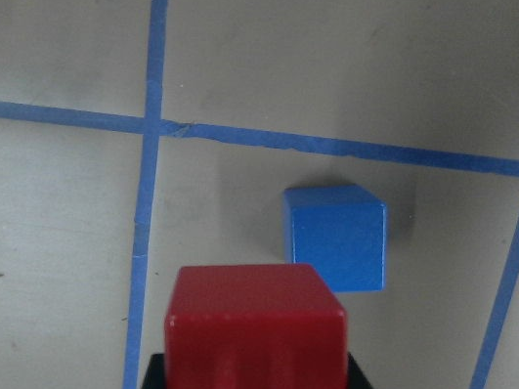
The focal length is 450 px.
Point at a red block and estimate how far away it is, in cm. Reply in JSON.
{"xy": [256, 332], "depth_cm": 12.2}
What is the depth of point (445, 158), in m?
0.275
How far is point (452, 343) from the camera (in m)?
0.304
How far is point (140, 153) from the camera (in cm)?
28.3
